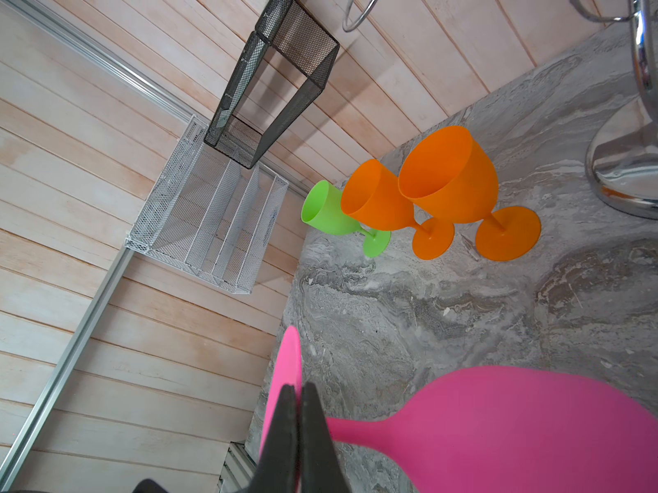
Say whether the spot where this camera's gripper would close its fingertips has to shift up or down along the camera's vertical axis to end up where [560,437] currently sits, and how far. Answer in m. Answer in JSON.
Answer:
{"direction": "down", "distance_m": 0.021}

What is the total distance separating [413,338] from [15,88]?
0.955m

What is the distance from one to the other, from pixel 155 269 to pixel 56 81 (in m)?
0.481

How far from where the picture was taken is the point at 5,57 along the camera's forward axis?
52.7 cm

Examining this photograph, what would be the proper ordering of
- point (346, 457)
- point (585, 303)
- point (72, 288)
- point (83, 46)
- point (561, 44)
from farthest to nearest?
point (83, 46)
point (72, 288)
point (561, 44)
point (346, 457)
point (585, 303)

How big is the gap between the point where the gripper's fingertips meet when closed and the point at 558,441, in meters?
0.107

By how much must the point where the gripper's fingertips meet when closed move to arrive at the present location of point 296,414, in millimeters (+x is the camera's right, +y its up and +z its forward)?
(3, 5, -17)

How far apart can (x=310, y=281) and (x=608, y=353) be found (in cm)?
54.9

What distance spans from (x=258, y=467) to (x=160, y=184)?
67.2 centimetres

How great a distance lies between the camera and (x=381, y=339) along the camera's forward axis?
479 millimetres

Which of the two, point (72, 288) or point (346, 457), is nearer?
point (346, 457)

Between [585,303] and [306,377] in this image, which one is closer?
[585,303]

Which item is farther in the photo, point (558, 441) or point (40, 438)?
point (40, 438)

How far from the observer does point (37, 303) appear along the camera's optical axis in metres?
0.512

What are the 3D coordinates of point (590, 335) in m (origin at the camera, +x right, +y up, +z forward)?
(0.245, -0.079, 0.296)

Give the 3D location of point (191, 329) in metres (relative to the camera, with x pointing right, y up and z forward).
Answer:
(-0.367, -0.206, 0.698)

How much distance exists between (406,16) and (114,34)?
65.9 centimetres

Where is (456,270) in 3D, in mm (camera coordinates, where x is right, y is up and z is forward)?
(182, -33, 427)

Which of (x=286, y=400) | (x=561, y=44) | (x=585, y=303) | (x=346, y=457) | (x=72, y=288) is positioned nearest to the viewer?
(x=286, y=400)

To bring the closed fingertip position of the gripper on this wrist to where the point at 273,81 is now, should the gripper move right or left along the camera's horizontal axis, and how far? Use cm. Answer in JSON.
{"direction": "left", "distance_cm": 12.1}

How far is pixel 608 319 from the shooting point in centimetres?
29.2

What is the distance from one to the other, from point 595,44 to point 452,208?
1.087ft

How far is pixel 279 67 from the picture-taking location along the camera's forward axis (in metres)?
0.598

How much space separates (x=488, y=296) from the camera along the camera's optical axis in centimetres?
37.9

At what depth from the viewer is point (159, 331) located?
650mm

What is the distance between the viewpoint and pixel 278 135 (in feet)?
1.838

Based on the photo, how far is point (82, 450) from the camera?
1.739 ft
